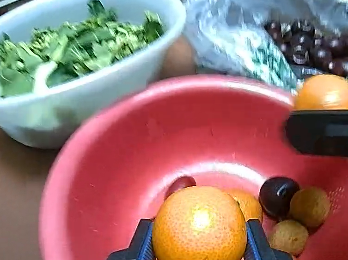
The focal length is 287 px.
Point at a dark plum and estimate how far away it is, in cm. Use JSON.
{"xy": [277, 195], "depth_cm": 20.7}
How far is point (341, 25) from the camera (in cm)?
31.7
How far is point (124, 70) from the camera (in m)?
0.191
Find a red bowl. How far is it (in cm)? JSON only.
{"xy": [125, 165], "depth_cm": 21.2}
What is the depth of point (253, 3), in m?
0.282
